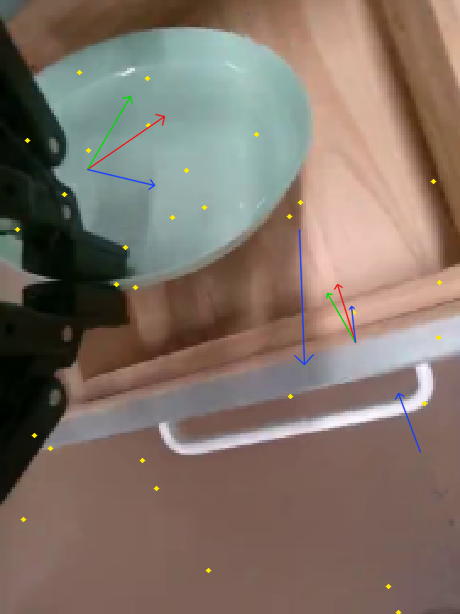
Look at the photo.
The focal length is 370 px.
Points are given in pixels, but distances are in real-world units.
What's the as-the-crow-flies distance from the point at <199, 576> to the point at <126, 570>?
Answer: 12.9 cm
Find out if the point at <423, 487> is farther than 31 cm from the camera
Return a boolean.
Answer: true
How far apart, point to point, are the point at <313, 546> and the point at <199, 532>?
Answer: 16.2 cm
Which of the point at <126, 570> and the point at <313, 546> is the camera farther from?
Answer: the point at <126, 570>
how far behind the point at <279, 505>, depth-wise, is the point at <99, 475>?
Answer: 10.3 cm
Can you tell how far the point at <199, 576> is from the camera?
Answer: 53.2 cm
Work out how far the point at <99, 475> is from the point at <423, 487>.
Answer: 46.4 cm
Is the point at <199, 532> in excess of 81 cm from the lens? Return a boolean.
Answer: false
